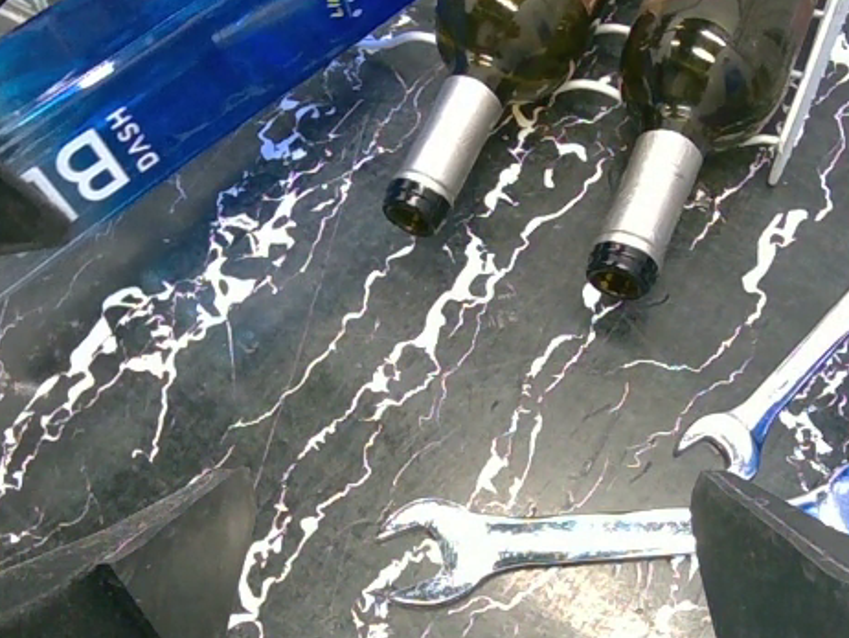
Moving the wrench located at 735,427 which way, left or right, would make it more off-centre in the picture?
right
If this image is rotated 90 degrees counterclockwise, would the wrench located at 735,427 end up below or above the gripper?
above
